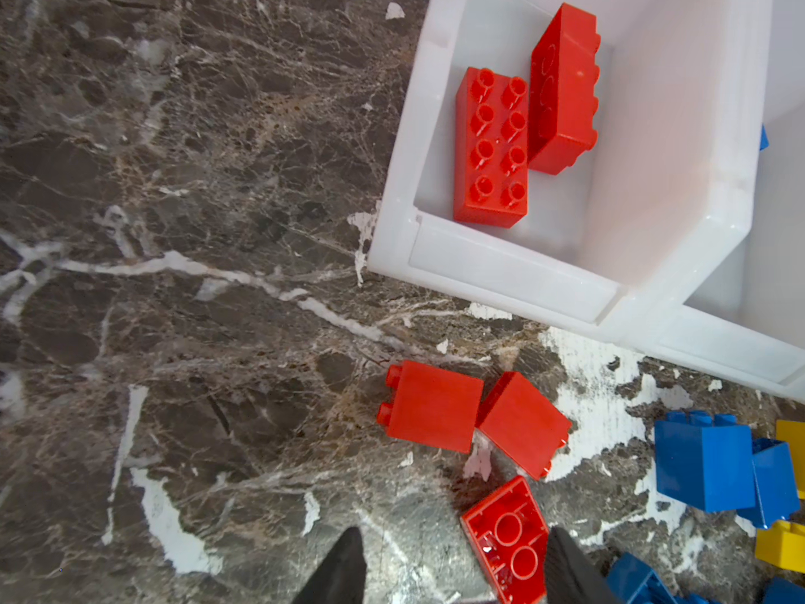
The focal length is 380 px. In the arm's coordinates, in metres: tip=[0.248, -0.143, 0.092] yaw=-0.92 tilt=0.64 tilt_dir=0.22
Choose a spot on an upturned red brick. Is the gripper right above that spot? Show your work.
Upturned red brick: pixel (504, 546)
Spot straight below the gripper: (394, 471)
Error right in the picture: about 0.047 m
Error up in the picture: about -0.031 m
Picture right, in the arm's axes = (cos(yaw), sin(yaw)) = (cos(-0.92), sin(-0.92)) = (0.606, -0.796)
Picture up, in the arm's axes = (-sin(yaw), cos(yaw)) = (0.796, 0.606)
Move = error right * picture right + error up * picture up = 0.047 * (0.606, -0.796) + (-0.031) * (0.796, 0.606) = (0.004, -0.056) m
Goal = tip + move = (0.248, -0.143) + (0.004, -0.056) = (0.252, -0.199) m
Distance to move = sqrt(0.004^2 + (-0.056)^2) = 0.056 m
Lined up (within 0.02 m)? 0.056 >= 0.02, so no
